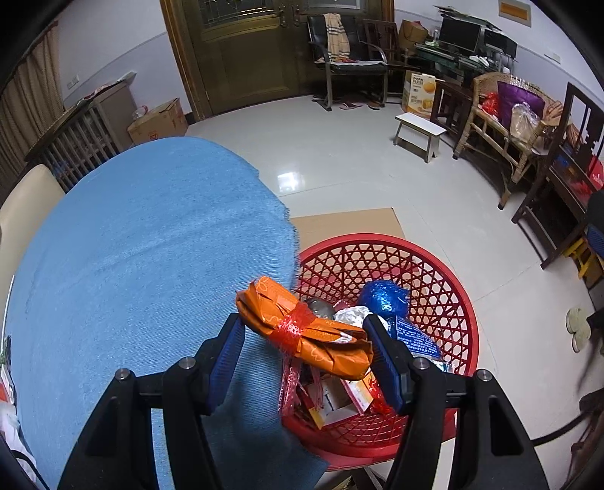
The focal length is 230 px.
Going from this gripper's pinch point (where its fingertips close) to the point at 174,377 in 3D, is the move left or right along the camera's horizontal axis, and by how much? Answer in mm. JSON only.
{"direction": "left", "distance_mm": 43}

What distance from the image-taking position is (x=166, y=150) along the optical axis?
1.242 feet

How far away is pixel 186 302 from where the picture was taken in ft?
0.626

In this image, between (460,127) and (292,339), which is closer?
(292,339)

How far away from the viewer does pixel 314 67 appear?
1.790 meters

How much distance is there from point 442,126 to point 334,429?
1925mm

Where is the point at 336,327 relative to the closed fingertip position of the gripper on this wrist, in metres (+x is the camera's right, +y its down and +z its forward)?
(0.015, -0.005, -0.035)

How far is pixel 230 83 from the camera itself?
174.2cm

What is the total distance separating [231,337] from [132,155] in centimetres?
56.9

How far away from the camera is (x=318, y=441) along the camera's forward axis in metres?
0.156

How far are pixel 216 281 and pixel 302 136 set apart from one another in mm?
1559

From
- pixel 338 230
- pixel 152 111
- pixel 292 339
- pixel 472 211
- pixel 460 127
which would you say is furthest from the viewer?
pixel 152 111

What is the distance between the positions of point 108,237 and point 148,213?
8.2 cm

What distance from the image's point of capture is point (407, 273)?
0.946ft

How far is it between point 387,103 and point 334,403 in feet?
8.236

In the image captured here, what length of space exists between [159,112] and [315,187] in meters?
1.550

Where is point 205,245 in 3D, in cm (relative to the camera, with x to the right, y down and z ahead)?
(-9.7, -1.3, 22.4)

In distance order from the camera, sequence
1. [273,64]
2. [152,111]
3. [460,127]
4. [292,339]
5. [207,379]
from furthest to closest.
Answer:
[273,64] → [152,111] → [460,127] → [292,339] → [207,379]

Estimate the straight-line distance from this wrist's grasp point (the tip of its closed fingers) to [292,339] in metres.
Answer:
0.041

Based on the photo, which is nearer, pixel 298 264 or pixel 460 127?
pixel 298 264

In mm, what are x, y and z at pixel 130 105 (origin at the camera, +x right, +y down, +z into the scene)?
(-1624, -1454, 1378)

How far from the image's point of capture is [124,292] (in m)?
0.202

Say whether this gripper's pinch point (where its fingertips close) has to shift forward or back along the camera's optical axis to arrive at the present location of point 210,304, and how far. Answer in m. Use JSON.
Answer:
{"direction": "forward", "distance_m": 0.057}

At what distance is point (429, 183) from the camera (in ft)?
3.686

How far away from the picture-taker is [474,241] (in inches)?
35.06

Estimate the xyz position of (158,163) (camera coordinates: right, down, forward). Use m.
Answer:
(-0.268, -0.180, 0.351)

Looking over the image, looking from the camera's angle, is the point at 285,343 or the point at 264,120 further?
the point at 264,120
